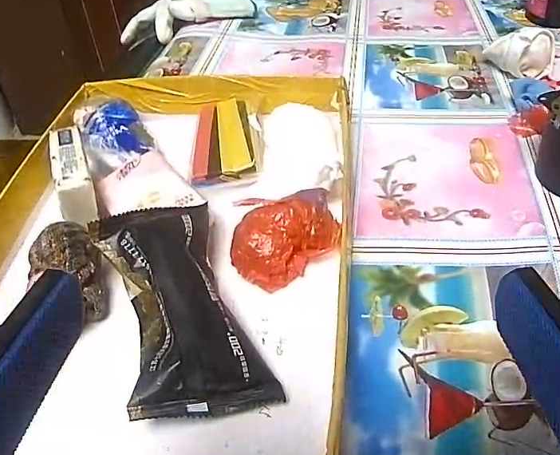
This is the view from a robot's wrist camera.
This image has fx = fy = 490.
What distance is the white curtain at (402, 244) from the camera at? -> not in frame
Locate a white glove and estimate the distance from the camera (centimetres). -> (194, 5), 51.9 cm
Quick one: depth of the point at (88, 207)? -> 29.3 cm
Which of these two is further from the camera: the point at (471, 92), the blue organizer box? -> not found
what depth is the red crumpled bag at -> 27.3 cm
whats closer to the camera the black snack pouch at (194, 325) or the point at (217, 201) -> the black snack pouch at (194, 325)
